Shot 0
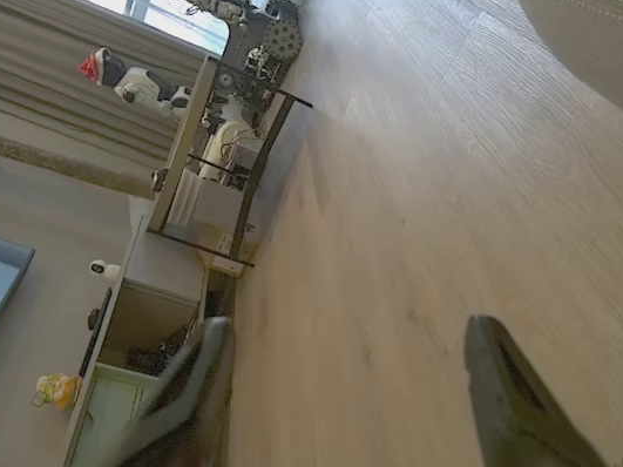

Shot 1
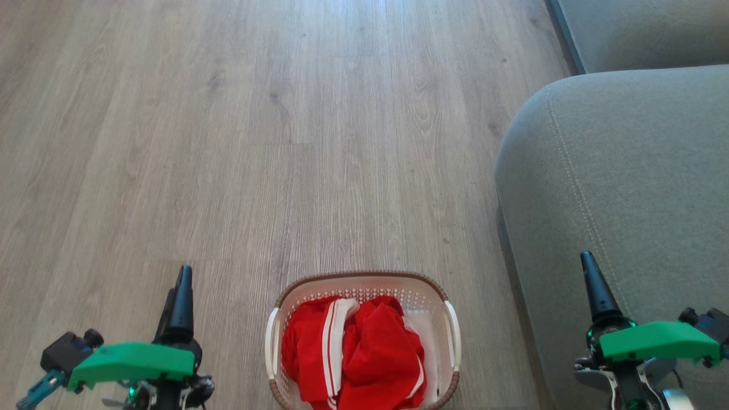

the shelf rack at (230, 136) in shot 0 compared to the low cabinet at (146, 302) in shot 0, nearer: The low cabinet
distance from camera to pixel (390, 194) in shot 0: 137 cm
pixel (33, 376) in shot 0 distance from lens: 233 cm
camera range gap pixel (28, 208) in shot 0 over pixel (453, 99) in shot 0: 189 cm
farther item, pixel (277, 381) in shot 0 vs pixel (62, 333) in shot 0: Pixel (62, 333) in shot 0
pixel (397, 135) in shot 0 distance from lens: 144 cm
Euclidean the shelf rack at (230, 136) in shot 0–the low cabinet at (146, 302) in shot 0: 111 cm
